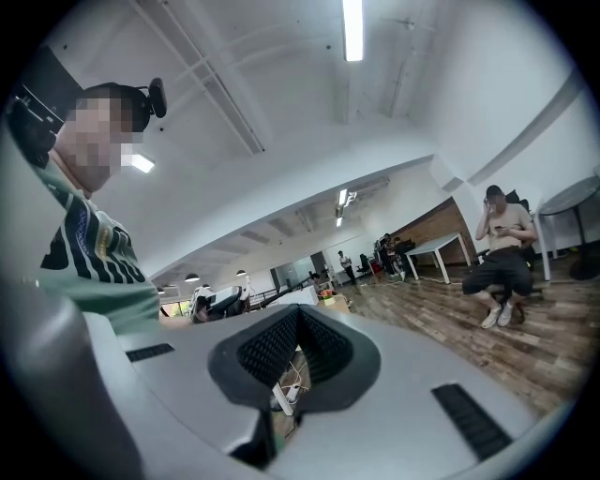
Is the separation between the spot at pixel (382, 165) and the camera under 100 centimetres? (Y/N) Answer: N
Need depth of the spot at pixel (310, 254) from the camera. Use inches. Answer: ~249.9 inches
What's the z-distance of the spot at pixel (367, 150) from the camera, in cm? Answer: ~185.2 centimetres
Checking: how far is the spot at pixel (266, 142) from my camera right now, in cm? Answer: ~215.1 centimetres
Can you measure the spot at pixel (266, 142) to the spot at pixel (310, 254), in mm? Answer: ~4950 millimetres
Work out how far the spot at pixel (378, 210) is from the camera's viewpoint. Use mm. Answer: ~5047 millimetres
